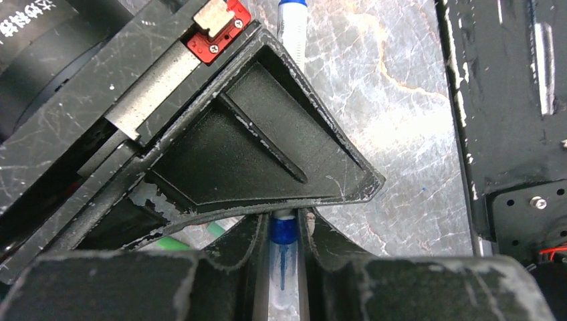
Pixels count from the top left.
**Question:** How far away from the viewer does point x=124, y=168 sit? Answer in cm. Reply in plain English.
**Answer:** In camera coordinates, point x=124, y=168 has a depth of 7.7 cm.

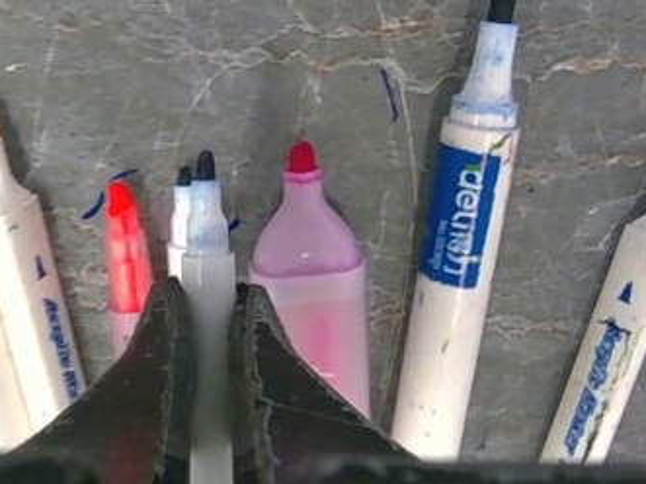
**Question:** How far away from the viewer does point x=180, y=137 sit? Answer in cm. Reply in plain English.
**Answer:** In camera coordinates, point x=180, y=137 has a depth of 16.6 cm.

